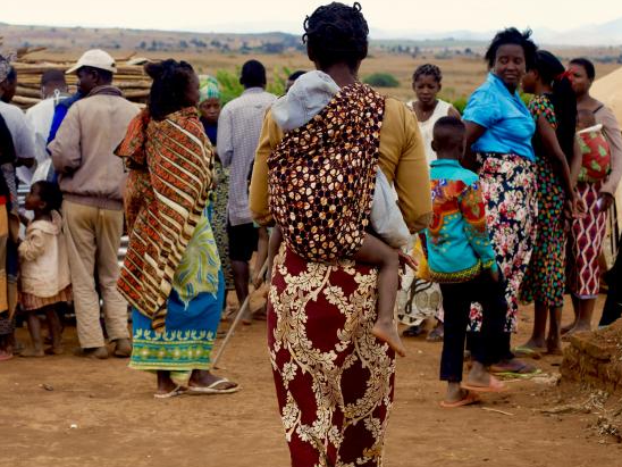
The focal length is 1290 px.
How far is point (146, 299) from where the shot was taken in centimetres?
739

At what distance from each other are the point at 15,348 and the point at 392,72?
59.9m

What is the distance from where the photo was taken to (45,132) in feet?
31.4

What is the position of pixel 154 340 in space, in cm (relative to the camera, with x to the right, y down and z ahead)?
(-92, 63, 755)

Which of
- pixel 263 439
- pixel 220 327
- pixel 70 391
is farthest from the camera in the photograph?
pixel 220 327

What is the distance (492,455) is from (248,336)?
3.96 meters

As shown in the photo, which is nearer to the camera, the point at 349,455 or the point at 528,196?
the point at 349,455

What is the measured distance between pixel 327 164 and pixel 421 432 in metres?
2.78

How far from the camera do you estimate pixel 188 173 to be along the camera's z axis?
7.38 meters

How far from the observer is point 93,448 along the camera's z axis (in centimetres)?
648

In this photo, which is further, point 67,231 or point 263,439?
point 67,231

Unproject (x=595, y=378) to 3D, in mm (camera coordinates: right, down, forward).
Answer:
(1582, 809, 7217)

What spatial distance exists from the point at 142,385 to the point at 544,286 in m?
2.63

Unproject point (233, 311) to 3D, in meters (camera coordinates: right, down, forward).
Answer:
(-0.66, 0.66, 10.89)

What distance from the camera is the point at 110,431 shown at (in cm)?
686

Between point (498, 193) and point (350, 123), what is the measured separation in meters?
3.38

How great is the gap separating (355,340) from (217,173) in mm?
5959

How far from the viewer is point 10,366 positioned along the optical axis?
28.7 ft

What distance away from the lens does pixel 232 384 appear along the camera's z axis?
25.7 feet

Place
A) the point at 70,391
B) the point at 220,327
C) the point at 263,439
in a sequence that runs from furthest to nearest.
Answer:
the point at 220,327 > the point at 70,391 > the point at 263,439

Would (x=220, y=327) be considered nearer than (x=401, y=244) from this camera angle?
No

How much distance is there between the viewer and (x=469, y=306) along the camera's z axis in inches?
279

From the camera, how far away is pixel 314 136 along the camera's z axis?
4.26 metres
